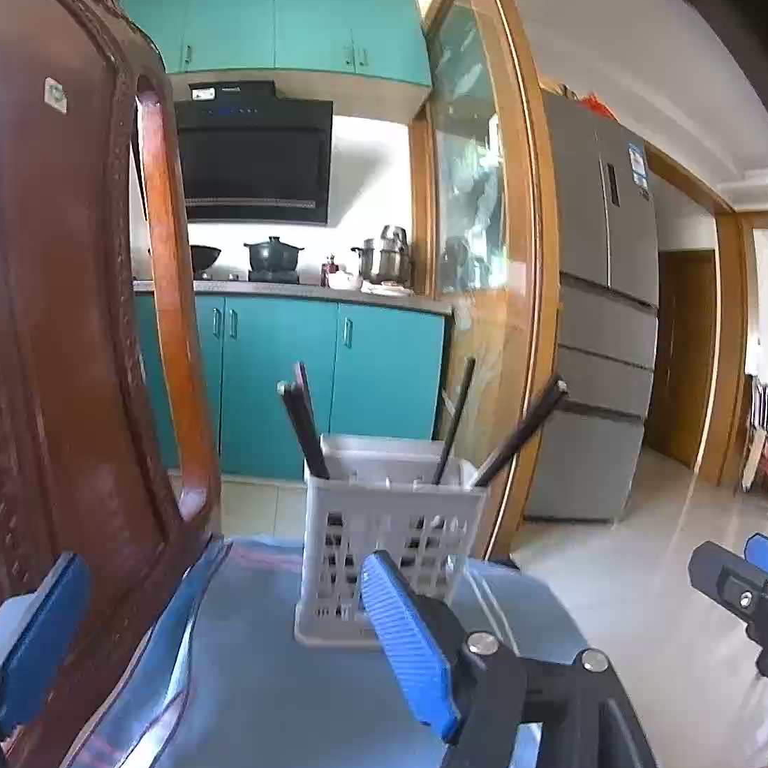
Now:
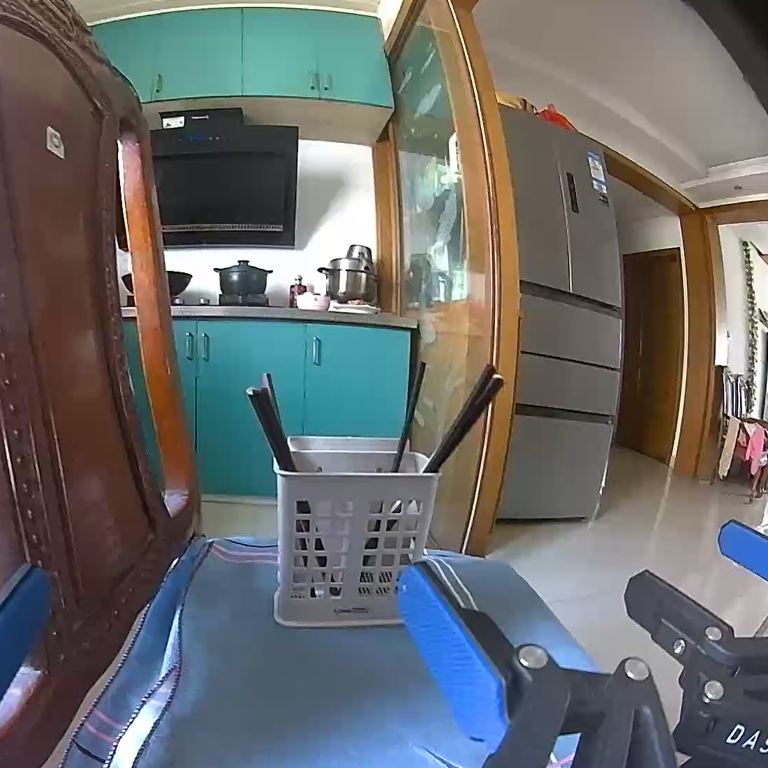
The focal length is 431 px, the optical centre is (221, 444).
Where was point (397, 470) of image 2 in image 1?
[440, 480]
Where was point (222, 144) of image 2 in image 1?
[253, 117]
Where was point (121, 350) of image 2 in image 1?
[132, 333]
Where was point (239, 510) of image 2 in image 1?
[264, 493]
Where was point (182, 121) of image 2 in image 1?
[212, 93]
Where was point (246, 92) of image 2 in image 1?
[278, 65]
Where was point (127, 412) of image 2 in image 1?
[137, 406]
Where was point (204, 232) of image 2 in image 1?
[234, 207]
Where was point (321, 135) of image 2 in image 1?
[356, 112]
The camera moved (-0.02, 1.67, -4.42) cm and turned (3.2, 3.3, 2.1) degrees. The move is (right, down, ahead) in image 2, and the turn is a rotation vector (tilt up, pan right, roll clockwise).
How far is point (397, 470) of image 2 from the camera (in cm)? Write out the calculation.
Same point in image 1: (440, 480)
Lens distortion: too large to triangulate
Estimated depth ≈ 37.3 cm
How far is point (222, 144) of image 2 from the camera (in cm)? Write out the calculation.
Same point in image 1: (253, 117)
Lens distortion: too large to triangulate
Estimated depth ≈ 148.0 cm
